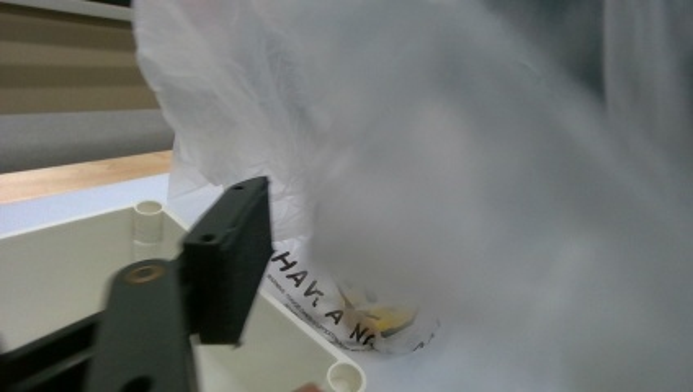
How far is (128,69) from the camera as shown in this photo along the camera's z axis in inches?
55.72

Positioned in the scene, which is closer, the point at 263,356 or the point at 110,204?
the point at 263,356

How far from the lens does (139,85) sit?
148.2cm

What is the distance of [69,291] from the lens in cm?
22.1

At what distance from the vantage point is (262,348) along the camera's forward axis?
0.207m

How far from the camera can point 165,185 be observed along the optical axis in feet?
1.363

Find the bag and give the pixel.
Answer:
(458, 164)

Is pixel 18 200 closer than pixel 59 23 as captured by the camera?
Yes

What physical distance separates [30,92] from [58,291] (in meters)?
1.418

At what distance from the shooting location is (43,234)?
0.653ft

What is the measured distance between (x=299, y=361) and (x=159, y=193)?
295 millimetres

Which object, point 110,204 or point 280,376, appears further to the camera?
point 110,204

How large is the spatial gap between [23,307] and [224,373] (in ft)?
0.400

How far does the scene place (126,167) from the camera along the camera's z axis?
465 millimetres

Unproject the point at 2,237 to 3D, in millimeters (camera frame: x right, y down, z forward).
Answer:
(-182, 22, 186)

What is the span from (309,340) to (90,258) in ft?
0.509

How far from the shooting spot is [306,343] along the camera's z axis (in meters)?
0.184

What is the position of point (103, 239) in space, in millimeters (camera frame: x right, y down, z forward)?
(-157, 28, 228)
